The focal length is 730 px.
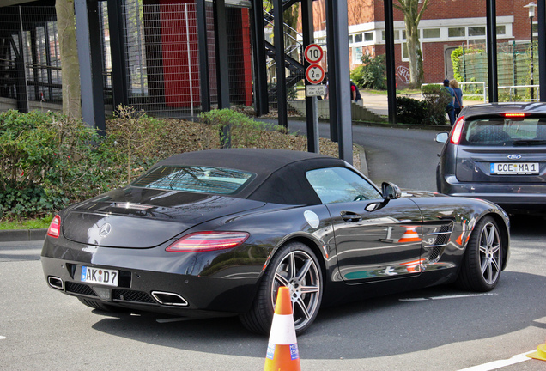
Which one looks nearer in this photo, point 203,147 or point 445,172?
point 445,172

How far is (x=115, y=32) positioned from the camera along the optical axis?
1856 cm

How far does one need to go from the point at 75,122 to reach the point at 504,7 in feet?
169

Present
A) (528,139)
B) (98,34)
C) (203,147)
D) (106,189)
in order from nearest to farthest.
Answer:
1. (528,139)
2. (106,189)
3. (203,147)
4. (98,34)

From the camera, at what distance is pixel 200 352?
473 centimetres

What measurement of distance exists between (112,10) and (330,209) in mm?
14277

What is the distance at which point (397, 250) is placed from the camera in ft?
19.3

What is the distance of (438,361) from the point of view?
4.68 meters

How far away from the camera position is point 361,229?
563cm

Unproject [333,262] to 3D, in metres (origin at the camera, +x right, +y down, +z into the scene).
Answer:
(0.44, 0.56, 5.38)

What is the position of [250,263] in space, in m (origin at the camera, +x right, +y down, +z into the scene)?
(-0.15, 0.50, 4.73)

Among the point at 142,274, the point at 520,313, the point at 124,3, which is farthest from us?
the point at 124,3

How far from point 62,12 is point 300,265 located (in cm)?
884

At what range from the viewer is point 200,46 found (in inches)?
684

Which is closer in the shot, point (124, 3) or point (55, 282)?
point (55, 282)

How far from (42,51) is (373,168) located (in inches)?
533

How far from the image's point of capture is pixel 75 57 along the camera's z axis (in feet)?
41.4

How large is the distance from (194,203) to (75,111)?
27.4 feet

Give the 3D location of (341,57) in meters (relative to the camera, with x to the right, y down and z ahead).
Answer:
(1.29, -2.41, 13.88)

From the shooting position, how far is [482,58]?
4316 cm

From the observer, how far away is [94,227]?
4.89m

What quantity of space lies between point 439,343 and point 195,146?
1006cm

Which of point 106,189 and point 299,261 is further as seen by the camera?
point 106,189
